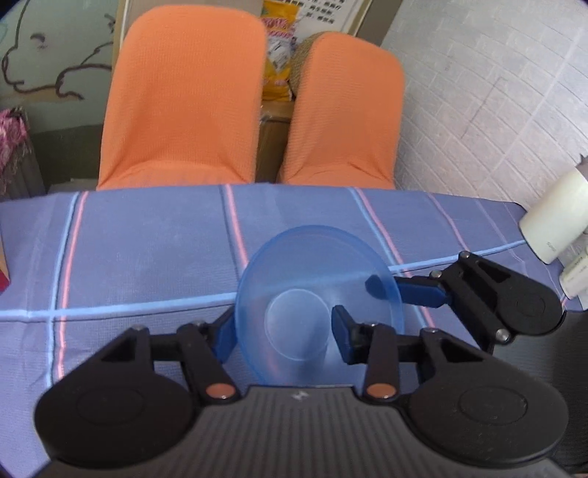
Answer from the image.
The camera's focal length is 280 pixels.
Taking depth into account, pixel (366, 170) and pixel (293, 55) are 53.1 cm apart.
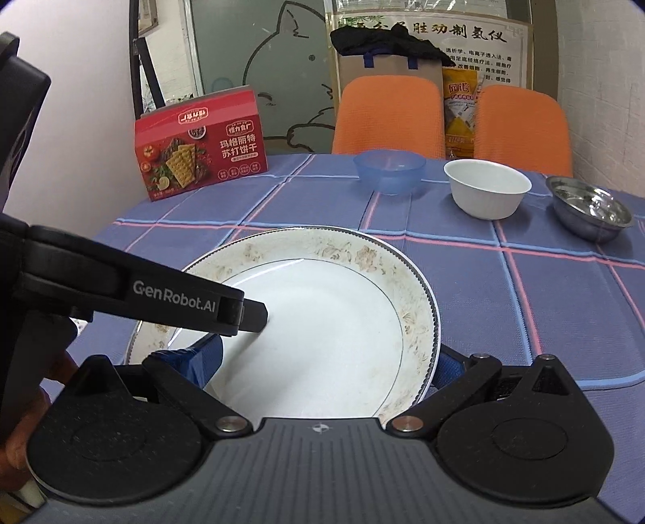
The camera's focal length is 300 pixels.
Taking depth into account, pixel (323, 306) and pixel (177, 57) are 202.2 cm apart.
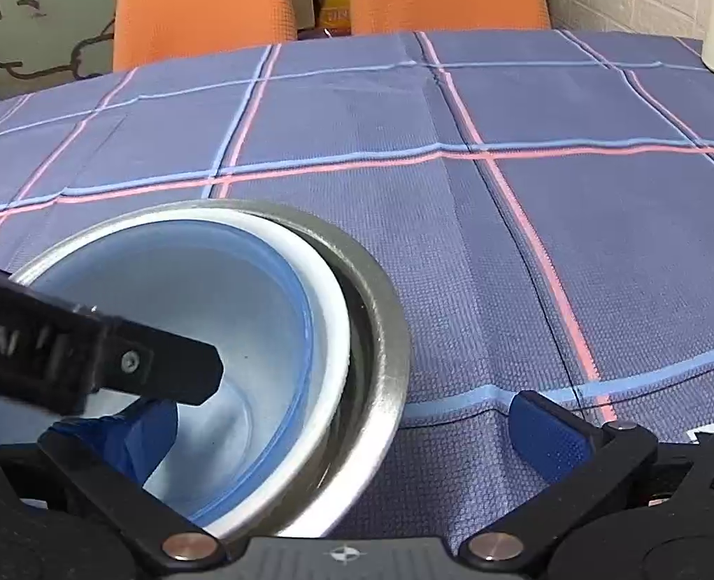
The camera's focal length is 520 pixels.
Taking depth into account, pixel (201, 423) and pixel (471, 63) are 37.4 cm apart.
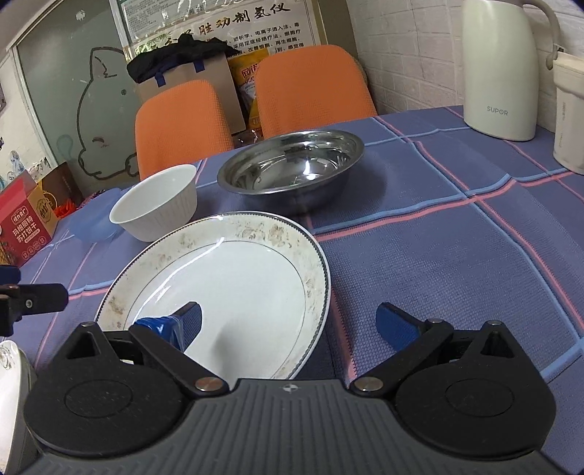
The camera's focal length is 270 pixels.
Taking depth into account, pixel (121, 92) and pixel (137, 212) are 131.6 cm apart.
